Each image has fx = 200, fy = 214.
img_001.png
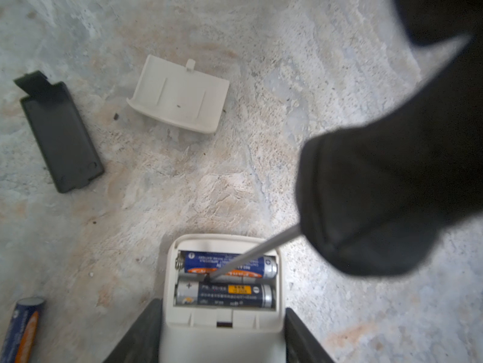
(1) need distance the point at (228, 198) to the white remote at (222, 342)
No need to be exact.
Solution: Approx. 6 cm
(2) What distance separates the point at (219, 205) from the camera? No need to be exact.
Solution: Approx. 11 cm
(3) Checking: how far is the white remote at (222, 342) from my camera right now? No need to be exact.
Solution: Approx. 8 cm
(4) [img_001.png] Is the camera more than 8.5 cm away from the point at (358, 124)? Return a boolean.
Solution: True
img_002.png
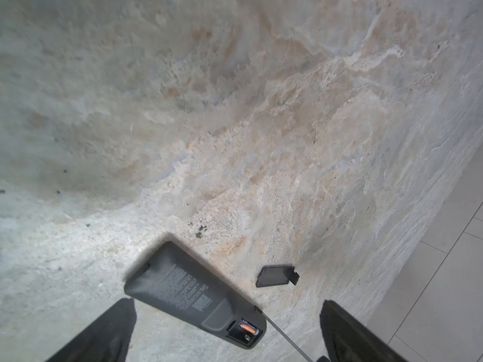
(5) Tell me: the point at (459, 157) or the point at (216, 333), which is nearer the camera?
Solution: The point at (216, 333)
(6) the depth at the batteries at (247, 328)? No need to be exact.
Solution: Approx. 21 cm
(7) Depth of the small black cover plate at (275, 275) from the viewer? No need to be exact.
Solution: Approx. 23 cm
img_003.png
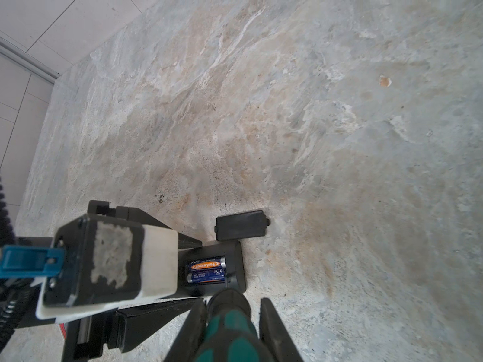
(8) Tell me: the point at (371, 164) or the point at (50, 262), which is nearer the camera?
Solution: The point at (50, 262)
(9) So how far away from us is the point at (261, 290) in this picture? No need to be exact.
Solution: Approx. 18 cm
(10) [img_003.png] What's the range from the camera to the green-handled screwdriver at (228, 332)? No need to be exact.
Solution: Approx. 6 cm
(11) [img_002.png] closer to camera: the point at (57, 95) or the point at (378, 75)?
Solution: The point at (57, 95)
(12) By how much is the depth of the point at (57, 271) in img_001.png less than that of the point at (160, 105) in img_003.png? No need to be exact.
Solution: 24 cm
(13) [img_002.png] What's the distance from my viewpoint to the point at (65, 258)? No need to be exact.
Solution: Approx. 11 cm
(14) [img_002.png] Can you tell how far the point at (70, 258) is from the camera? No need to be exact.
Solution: Approx. 11 cm
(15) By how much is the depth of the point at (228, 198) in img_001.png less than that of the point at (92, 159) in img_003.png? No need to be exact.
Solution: 27 cm
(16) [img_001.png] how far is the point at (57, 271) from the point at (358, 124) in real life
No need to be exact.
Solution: Approx. 18 cm
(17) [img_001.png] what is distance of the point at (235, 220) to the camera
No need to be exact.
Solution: Approx. 11 cm
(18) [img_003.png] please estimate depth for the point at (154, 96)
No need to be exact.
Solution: Approx. 34 cm
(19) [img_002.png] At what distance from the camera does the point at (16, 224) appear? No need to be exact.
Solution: Approx. 10 cm
